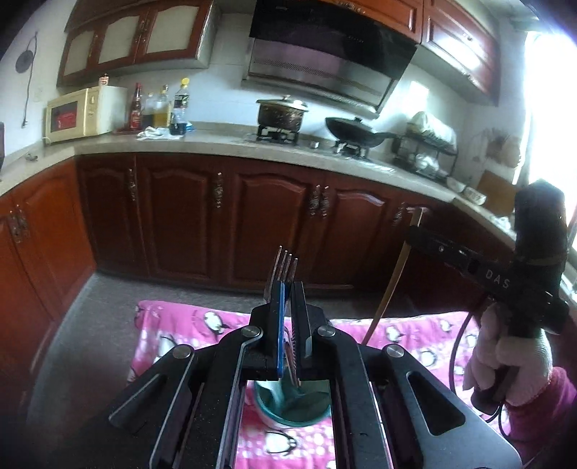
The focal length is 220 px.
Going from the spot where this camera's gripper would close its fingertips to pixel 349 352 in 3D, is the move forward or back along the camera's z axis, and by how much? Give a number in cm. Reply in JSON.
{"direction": "back", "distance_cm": 6.4}

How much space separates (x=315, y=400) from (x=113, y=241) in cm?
115.1

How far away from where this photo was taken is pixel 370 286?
1.240 metres

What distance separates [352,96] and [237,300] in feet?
4.550

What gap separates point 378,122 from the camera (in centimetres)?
127.2

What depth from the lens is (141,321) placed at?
34.9cm

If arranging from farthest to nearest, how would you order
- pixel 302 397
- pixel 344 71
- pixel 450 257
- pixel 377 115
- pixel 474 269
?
pixel 377 115, pixel 344 71, pixel 302 397, pixel 450 257, pixel 474 269

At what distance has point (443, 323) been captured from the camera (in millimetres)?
451

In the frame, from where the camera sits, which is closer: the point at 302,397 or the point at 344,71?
the point at 302,397

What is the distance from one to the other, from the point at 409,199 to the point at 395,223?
0.464 ft

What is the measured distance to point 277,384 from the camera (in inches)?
10.57

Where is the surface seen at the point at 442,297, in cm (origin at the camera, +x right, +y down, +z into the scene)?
(89.8, 35.2, 100.8)

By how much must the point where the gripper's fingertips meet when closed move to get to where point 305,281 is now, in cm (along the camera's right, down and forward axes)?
(10.4, 20.5, 102.8)

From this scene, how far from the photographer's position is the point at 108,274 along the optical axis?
1.035m

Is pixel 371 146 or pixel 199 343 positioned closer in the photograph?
pixel 199 343

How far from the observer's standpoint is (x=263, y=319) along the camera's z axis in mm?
91

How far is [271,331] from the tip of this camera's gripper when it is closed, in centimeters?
4.9

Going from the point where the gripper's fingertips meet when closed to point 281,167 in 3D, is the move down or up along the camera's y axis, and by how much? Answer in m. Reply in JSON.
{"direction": "up", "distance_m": 0.304}

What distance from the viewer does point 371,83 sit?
3.395 feet

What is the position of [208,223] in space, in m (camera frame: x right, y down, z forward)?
(-0.331, -0.055, 0.924)

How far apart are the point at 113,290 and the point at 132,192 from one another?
2.001ft

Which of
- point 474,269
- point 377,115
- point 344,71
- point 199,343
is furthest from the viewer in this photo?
point 377,115

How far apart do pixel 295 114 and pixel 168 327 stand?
3.085 feet

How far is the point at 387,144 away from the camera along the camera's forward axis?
4.489 feet

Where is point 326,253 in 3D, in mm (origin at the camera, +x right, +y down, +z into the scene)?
(201, 86, 1078)

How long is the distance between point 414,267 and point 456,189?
2.097ft

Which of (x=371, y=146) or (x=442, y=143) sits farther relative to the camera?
(x=442, y=143)
